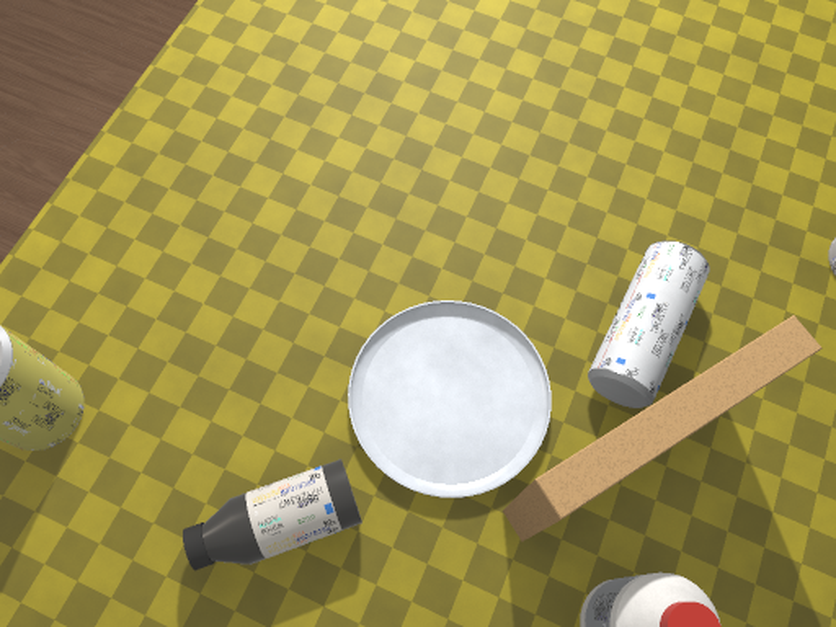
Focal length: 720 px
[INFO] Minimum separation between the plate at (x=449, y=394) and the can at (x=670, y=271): 0.03 m
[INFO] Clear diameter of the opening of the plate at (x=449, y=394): 0.16 m
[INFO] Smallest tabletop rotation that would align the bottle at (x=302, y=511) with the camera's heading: 67 deg
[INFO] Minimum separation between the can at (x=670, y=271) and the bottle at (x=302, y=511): 0.20 m
